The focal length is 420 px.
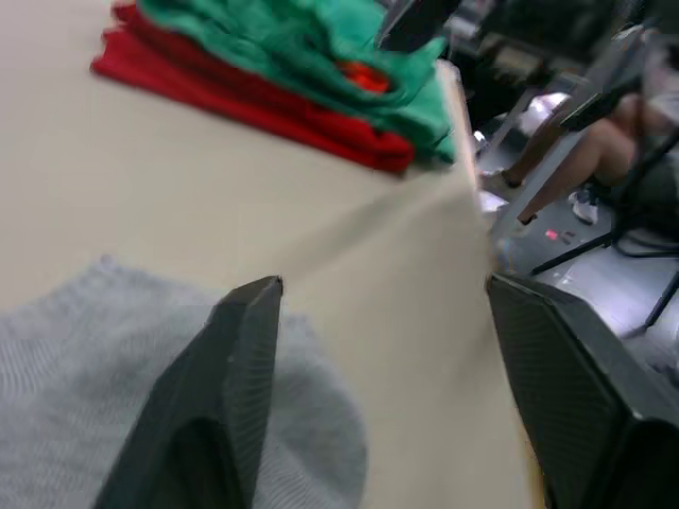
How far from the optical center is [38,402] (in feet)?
0.311

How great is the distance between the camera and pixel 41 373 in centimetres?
10.1

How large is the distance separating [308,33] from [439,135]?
11.2 cm

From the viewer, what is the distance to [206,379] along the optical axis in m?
0.060

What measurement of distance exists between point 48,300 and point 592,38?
23.0 cm

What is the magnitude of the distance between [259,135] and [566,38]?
0.163 meters

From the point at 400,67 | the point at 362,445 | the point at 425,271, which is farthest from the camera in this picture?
the point at 400,67

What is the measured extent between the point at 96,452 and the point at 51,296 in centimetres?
5.1

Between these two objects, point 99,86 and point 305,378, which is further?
point 99,86

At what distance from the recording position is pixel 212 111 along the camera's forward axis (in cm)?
24.9

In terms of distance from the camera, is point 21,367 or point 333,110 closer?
point 21,367

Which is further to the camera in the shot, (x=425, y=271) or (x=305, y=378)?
(x=425, y=271)

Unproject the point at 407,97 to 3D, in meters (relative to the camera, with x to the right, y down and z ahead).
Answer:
(0.049, -0.111, 0.296)

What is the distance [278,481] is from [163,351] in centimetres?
4.5

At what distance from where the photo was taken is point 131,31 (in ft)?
0.883

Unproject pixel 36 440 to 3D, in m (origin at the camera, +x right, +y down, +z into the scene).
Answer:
(-0.066, 0.041, 0.090)

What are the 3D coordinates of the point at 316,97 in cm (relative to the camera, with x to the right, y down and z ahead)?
(-1.5, -10.3, 27.6)

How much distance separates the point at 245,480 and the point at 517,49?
0.691ft

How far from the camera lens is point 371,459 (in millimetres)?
120

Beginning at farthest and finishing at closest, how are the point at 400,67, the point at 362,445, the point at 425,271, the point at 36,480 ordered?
the point at 400,67 → the point at 425,271 → the point at 362,445 → the point at 36,480

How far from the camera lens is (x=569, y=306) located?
71mm

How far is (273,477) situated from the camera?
102 millimetres

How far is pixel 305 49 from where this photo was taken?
0.273 meters
